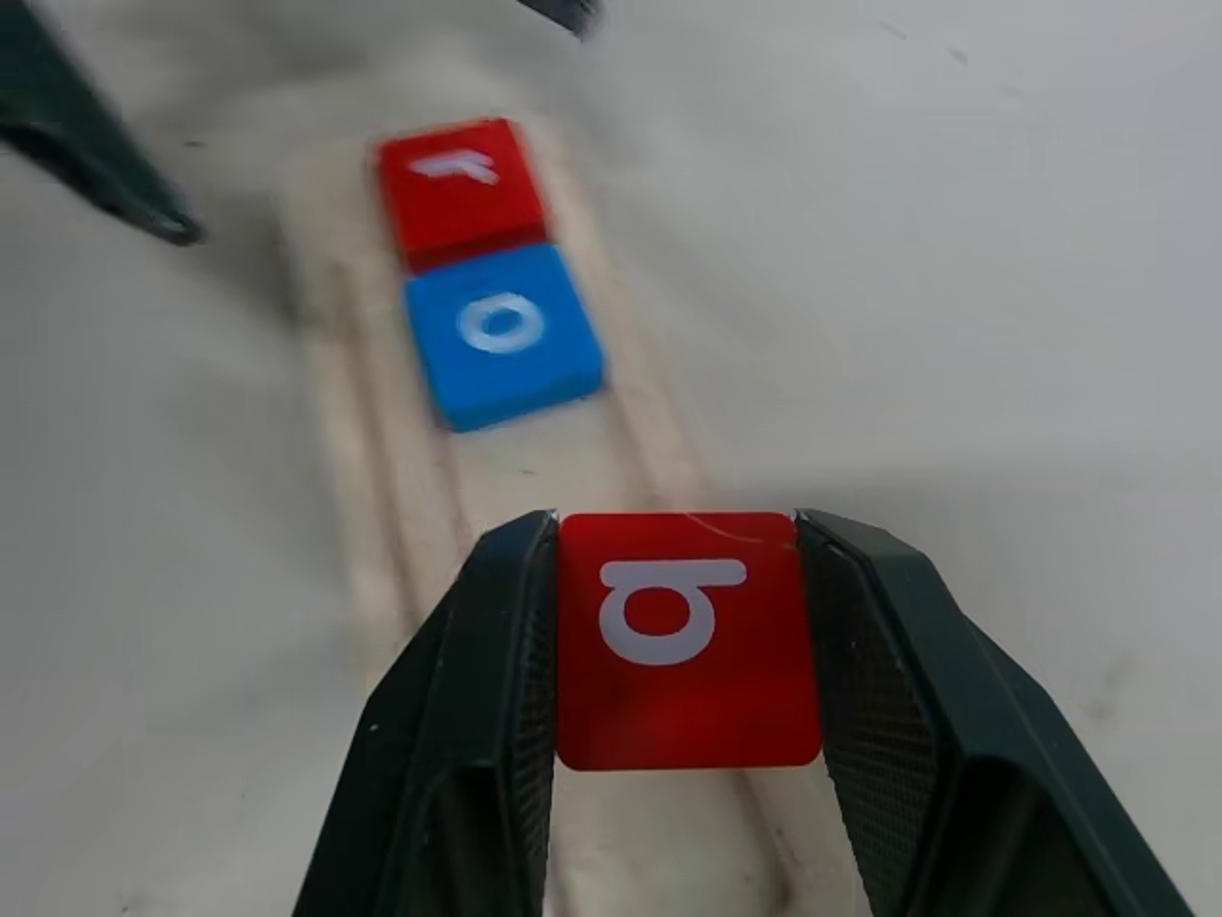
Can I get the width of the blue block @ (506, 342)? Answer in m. about 0.030 m
